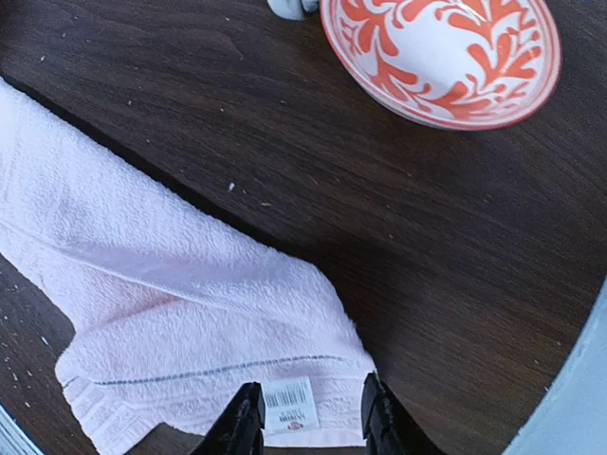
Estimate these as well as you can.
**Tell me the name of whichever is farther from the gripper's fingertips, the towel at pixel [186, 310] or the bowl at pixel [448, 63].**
the bowl

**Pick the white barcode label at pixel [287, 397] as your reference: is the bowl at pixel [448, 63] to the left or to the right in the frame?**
right

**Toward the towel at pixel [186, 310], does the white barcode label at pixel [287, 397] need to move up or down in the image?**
up

